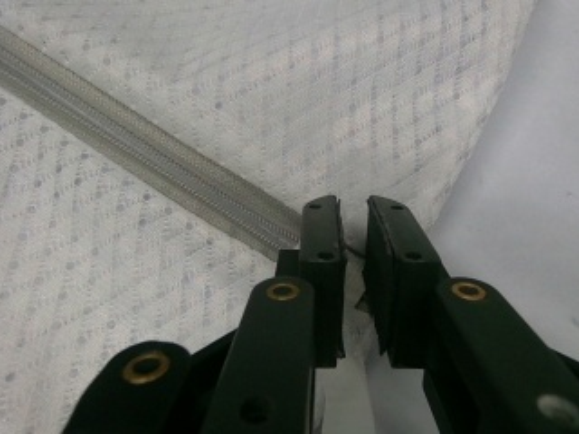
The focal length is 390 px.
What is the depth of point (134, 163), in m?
0.120
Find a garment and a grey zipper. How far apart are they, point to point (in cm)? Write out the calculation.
Garment: at (328, 94), depth ≈ 13.4 cm
Grey zipper: at (192, 179), depth ≈ 10.9 cm
Gap across the image ≈ 5.0 cm
Depth gap = 13.4 - 10.9 = 2.5 cm
Straight-line distance = sqrt(gap across the image^2 + depth gap^2) = sqrt(5.0^2 + 2.5^2) = 5.6 cm
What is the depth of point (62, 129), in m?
0.131
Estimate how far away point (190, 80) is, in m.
0.137
